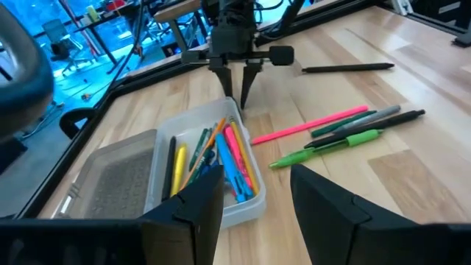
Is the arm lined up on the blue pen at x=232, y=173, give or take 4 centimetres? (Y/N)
N.
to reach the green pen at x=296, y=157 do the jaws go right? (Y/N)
Y.
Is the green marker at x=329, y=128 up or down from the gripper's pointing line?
Down.
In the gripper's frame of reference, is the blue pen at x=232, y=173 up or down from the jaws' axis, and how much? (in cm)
Down: 8.7 centimetres.
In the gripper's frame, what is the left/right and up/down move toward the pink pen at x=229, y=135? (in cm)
Left: 2.2 centimetres, down: 6.6 centimetres.
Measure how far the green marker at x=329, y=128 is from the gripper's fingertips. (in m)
0.233 metres.
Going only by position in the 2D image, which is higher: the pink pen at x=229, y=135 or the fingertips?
The pink pen at x=229, y=135.
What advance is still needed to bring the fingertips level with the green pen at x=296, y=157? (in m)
0.167 metres.
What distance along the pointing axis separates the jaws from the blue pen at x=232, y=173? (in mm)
160 millimetres.
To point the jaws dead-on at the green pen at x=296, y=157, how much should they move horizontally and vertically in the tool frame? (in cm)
Right: 6.2 centimetres, down: 7.0 centimetres.
